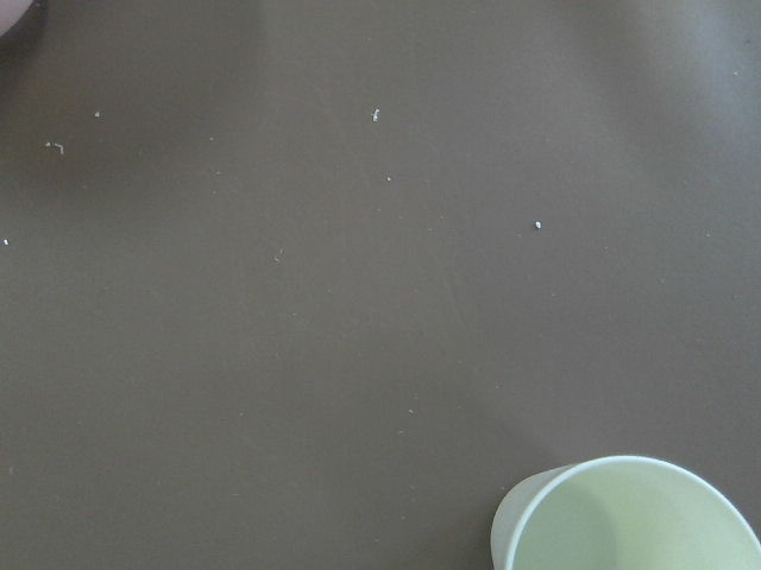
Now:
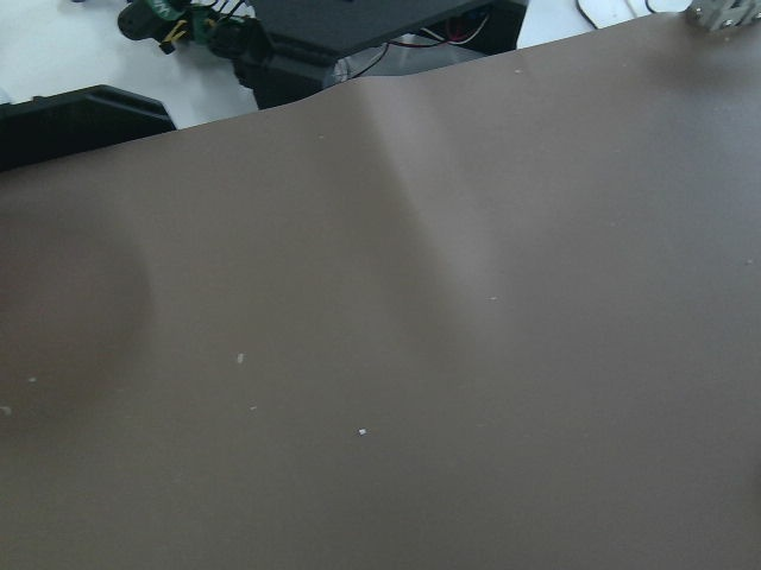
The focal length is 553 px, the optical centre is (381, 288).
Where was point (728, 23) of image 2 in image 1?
out of view
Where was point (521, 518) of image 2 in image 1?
out of view
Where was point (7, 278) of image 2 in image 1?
out of view
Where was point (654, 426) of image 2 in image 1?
out of view
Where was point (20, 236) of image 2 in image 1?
out of view
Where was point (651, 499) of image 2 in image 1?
out of view
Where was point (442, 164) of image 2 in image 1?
out of view
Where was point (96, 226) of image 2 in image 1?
out of view
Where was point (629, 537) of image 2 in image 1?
out of view
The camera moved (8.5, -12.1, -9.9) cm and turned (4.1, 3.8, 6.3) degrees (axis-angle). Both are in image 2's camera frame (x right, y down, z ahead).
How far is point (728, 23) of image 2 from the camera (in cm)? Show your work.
Same point in image 1: out of view, so can't triangulate
Estimated depth ≈ 48.4 cm
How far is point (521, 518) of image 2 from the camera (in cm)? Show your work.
Same point in image 1: out of view, so can't triangulate
Estimated depth ≈ 36.0 cm
